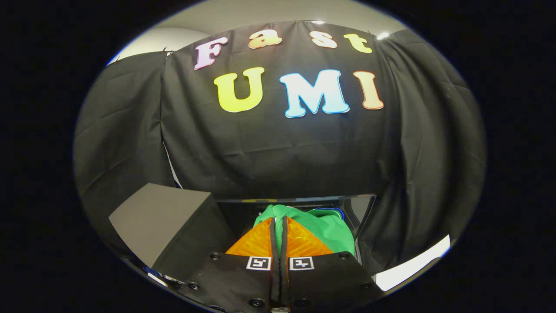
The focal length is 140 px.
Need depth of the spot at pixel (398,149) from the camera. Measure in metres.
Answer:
Roughly 0.645 m
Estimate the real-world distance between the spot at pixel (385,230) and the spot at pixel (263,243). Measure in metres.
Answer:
Roughly 1.141 m
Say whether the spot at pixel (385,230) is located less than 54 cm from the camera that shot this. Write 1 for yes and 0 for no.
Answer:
0
